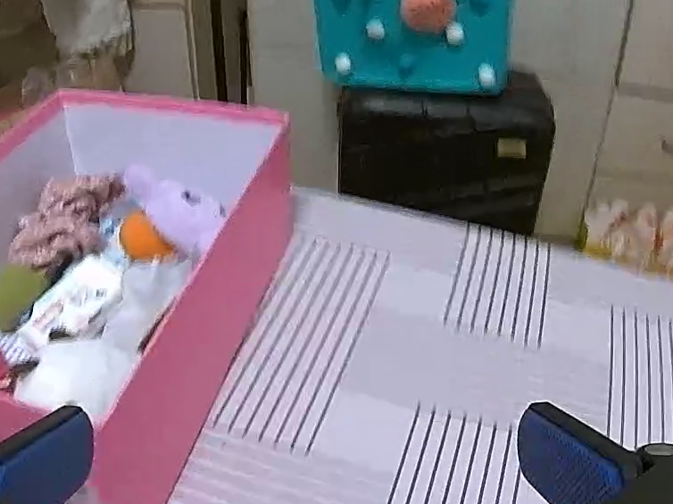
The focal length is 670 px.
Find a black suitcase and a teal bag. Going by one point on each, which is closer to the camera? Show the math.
Black suitcase: pixel (459, 156), depth ≈ 100.9 cm
Teal bag: pixel (404, 15), depth ≈ 89.9 cm
Depths: 89.9 < 100.9
Closer: teal bag
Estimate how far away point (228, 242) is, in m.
0.38
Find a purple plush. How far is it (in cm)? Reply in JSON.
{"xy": [186, 217], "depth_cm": 41.2}
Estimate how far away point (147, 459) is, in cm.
31.0
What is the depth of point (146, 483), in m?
0.32
